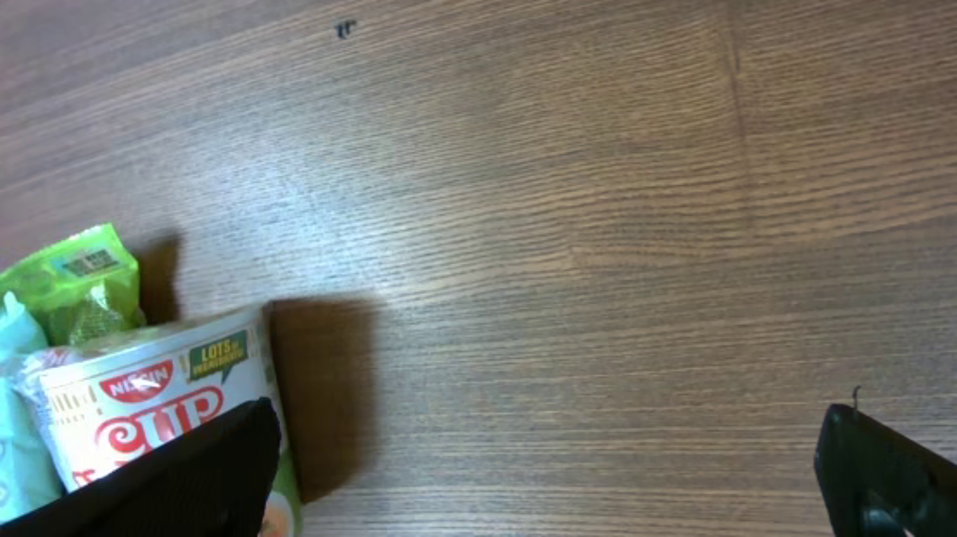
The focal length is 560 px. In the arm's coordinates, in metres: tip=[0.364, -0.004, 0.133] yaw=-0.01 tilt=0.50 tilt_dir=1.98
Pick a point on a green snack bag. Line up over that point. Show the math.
Green snack bag: pixel (75, 280)
Spot straight below the gripper: (623, 317)
Gap right in the picture ~ -0.277 m
Gap up in the picture ~ 0.009 m
Picture right, in the arm's axes = (cos(yaw), sin(yaw)) = (cos(-0.01), sin(-0.01)) = (1.000, -0.010)
Picture up, in the arm's axes = (-sin(yaw), cos(yaw)) = (0.010, 1.000)
Move = gap right * picture right + gap up * picture up = -0.277 * (1.000, -0.010) + 0.009 * (0.010, 1.000) = (-0.277, 0.012) m
Target = tip + move = (0.364, -0.004) + (-0.277, 0.012) = (0.087, 0.008) m
Distance to move = sqrt((-0.277)**2 + 0.012**2) = 0.277 m
Lined up already (within 0.02 m)? 0.277 >= 0.02, so no
